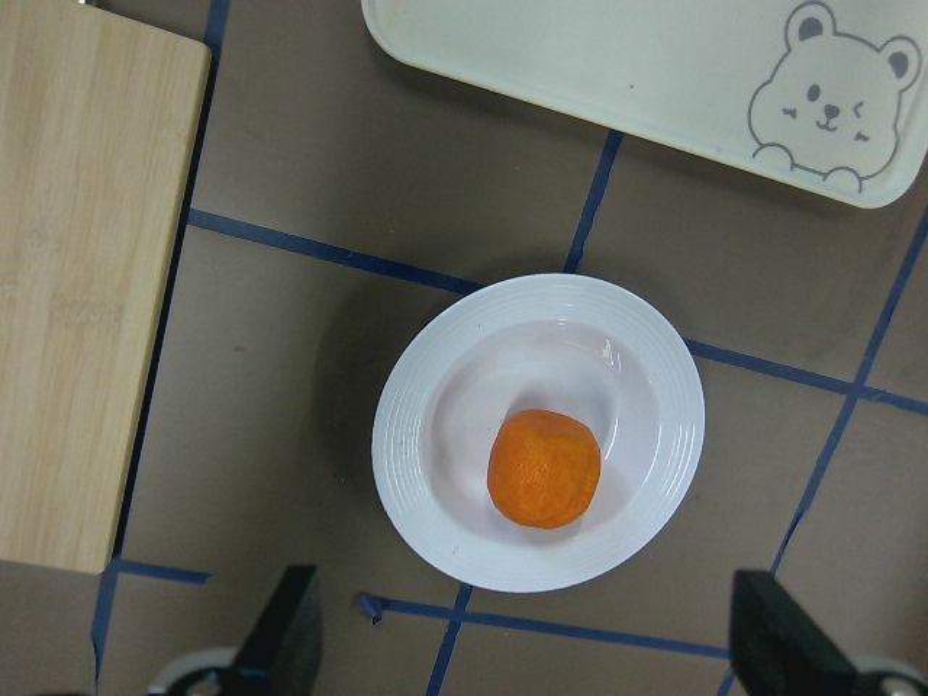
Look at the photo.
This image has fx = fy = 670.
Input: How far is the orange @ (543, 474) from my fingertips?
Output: ~24.7 centimeters
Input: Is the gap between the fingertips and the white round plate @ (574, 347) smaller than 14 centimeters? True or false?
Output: false
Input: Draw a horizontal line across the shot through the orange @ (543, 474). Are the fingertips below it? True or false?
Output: true
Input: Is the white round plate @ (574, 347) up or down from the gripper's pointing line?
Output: up
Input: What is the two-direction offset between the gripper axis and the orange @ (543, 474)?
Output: right 3.1 centimeters and down 4.5 centimeters
